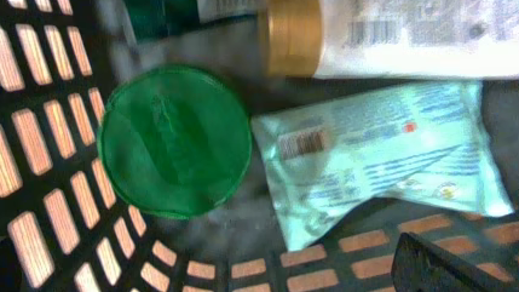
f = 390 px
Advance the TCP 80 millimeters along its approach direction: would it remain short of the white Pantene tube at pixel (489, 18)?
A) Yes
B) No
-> A
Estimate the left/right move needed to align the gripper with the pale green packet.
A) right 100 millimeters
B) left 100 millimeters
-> A
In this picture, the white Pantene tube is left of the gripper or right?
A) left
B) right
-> B
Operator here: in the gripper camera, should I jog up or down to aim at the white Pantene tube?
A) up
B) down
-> A
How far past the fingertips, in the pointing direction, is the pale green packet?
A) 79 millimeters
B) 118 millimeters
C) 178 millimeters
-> B
